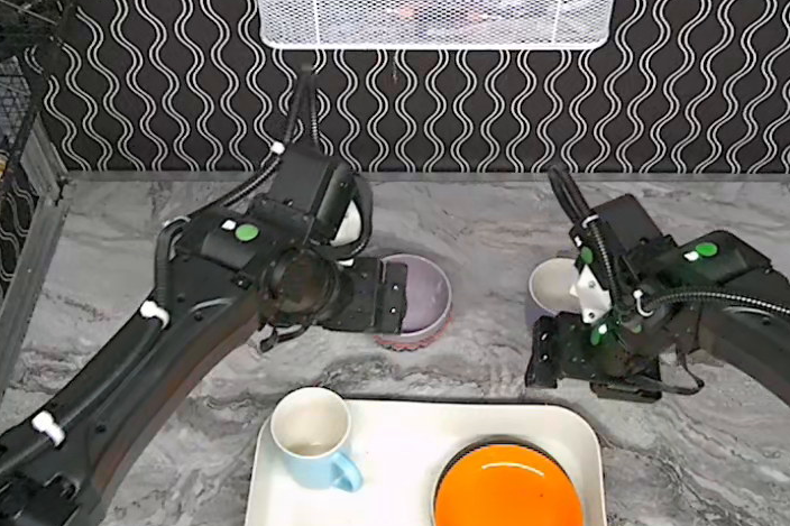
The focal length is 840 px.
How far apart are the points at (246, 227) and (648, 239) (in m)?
0.324
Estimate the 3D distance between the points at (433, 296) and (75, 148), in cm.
60.2
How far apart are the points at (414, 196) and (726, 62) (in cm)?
45.8
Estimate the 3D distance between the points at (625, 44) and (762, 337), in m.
0.644
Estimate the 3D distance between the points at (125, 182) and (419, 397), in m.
0.563
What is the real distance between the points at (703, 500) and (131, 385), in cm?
67.5
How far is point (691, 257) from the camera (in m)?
0.620
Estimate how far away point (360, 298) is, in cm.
73.6
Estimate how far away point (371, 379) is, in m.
1.016
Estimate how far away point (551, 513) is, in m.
0.873
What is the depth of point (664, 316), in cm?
61.0
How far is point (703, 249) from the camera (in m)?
0.626
